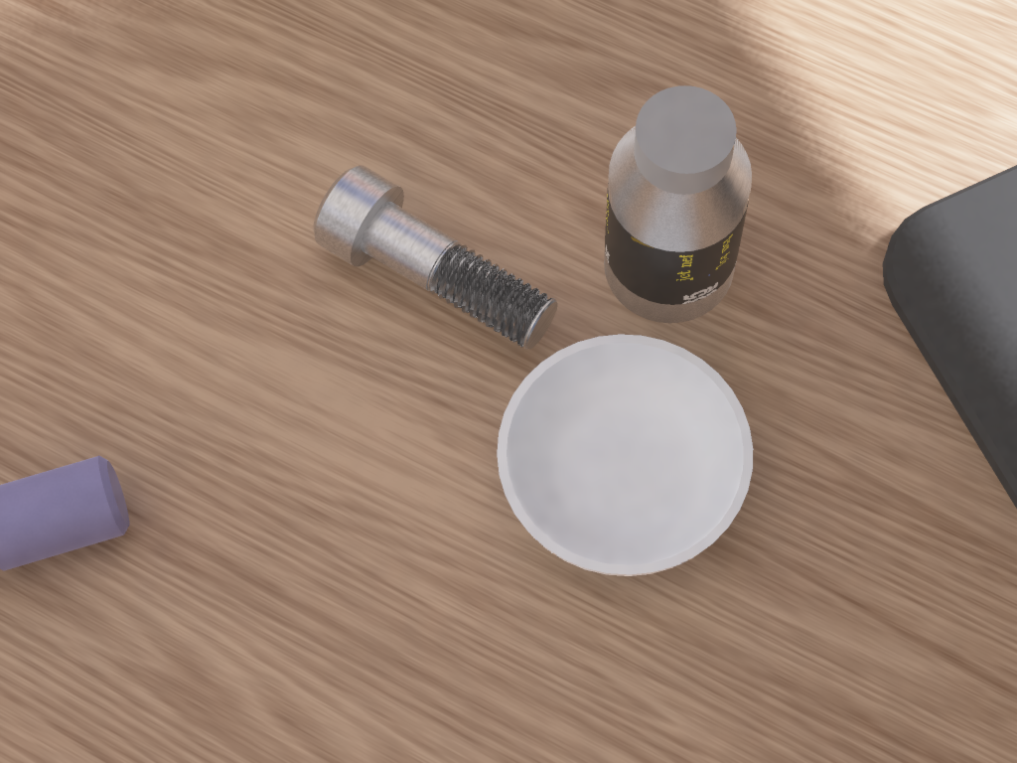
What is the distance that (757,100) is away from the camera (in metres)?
0.669

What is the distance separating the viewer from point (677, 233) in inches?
22.73

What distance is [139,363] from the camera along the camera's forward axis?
25.04 inches

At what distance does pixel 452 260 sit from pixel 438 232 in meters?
0.012

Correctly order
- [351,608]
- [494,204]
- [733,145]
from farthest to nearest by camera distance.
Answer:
[494,204] > [351,608] > [733,145]

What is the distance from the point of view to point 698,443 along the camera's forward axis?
2.015 ft

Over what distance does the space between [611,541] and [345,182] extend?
0.485 ft

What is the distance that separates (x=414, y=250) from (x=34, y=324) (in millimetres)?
134

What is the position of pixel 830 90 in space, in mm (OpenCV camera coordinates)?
(115, -103, 670)

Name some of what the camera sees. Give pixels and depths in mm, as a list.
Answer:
- bottle (676, 207): 571 mm
- bowl (625, 454): 615 mm

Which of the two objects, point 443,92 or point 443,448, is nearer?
point 443,448

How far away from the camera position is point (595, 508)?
60.8 centimetres

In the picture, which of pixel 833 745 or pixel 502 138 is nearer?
pixel 833 745

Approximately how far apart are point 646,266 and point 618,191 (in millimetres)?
31

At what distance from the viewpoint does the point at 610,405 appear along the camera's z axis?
621mm

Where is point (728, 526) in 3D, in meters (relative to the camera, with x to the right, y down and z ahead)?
(0.068, 0.045, 0.586)

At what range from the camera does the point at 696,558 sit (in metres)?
0.605

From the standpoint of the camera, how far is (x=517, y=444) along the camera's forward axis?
1.992ft
